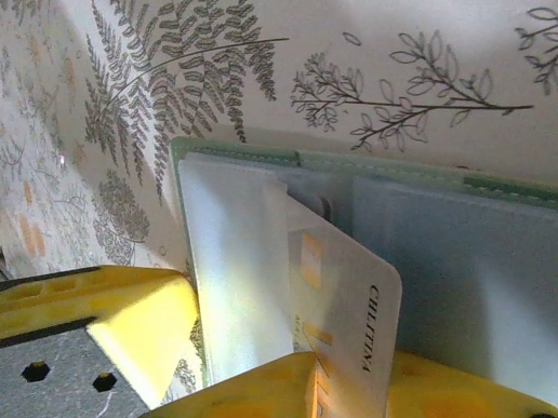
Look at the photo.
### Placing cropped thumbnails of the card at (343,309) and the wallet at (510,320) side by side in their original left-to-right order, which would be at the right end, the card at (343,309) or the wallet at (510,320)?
the wallet

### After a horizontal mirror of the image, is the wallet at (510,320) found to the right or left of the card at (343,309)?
left

